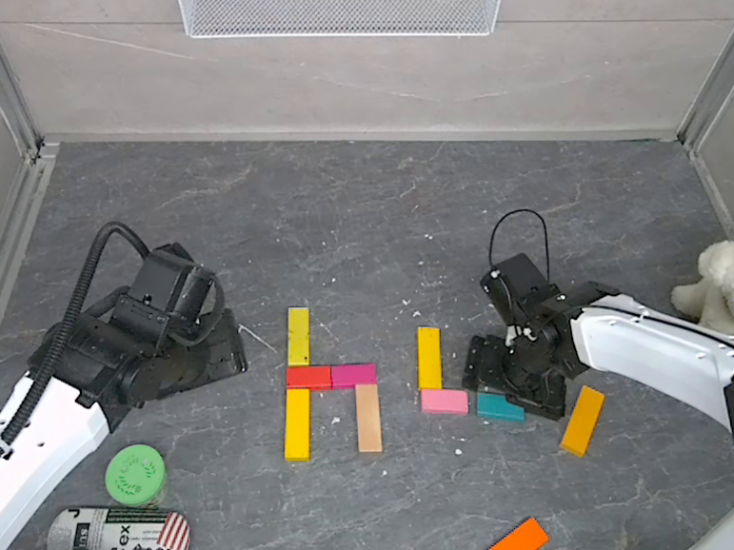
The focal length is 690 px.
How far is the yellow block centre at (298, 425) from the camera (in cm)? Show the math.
Endpoints: (298, 389), (298, 461)
Real size ≈ 8.8 cm
Apparent size = 461 − 389 = 72 px
Depth = focal length × real size / apparent size = 690 × 8.8 / 72 = 84.3 cm
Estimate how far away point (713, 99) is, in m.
1.192
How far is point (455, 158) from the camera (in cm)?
121.1
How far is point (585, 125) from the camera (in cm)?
126.1
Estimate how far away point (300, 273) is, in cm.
105.6
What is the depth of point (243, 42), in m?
1.111
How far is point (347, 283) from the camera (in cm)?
104.7
